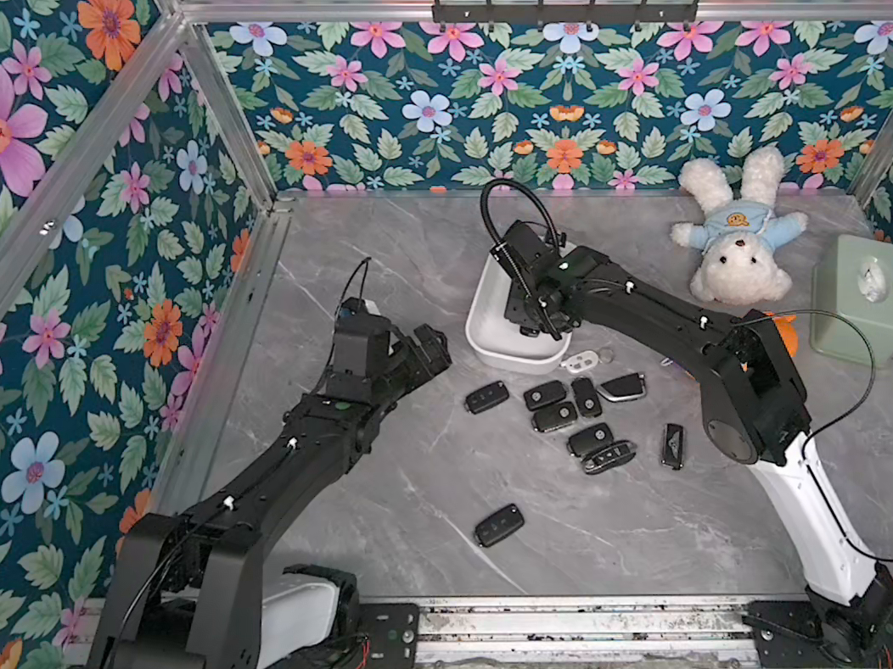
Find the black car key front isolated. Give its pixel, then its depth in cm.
(503, 523), 82.7 cm
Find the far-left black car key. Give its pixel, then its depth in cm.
(478, 400), 94.1 cm
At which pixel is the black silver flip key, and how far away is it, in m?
(619, 389), 0.958 m
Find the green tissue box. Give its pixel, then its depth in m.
(862, 301), 0.961 m
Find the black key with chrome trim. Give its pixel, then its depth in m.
(607, 459), 0.875 m
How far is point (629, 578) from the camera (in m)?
0.800
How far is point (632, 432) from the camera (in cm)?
91.9
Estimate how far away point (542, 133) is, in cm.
115.9
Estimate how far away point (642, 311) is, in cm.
66.6
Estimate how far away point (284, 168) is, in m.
1.224
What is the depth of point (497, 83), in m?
1.078
